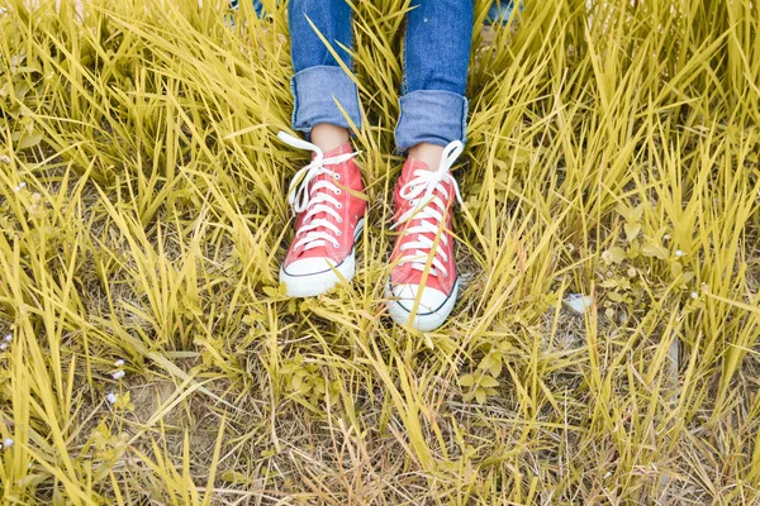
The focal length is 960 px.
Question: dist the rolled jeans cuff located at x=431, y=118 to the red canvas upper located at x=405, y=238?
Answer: 0.17 m

